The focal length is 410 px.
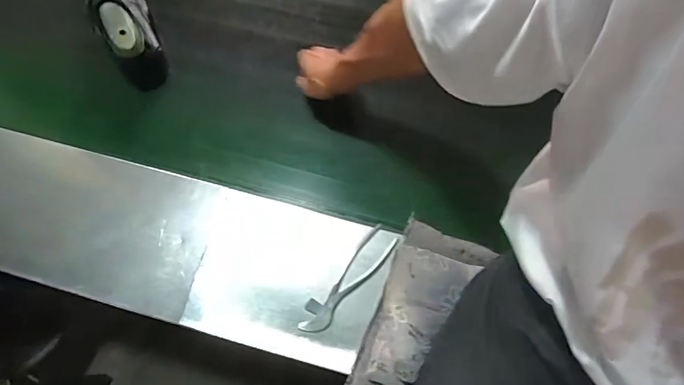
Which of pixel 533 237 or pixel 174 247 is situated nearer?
pixel 533 237

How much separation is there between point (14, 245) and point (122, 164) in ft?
0.659

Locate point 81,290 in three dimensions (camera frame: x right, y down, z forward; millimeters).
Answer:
(-394, 148, 621)

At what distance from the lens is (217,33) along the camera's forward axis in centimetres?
79.6

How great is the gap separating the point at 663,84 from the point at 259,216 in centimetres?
56.0

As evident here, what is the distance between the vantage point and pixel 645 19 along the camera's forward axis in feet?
0.573

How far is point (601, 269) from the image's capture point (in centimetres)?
28.1

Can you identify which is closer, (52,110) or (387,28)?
(387,28)

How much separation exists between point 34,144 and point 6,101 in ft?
1.530

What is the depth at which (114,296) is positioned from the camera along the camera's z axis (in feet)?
2.021

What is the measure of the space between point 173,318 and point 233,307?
0.088m

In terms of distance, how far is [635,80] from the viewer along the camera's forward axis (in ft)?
0.636

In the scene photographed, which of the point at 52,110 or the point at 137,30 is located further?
the point at 52,110

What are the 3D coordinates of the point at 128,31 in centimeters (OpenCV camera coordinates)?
(-36.9, -27.9, 71.1)

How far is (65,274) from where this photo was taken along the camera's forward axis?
62.7cm

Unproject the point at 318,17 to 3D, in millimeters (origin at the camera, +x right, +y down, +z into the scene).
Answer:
(-47, -349, 819)

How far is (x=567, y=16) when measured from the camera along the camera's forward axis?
0.216 meters

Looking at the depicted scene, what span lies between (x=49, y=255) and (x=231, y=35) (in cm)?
49.3

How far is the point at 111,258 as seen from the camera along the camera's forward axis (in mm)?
643

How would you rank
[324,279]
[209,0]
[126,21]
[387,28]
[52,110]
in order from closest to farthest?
[387,28], [324,279], [126,21], [209,0], [52,110]

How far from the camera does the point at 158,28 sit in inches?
31.34

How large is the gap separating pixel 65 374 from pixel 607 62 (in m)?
1.417

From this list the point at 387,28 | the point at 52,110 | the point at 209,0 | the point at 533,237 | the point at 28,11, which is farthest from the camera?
the point at 28,11
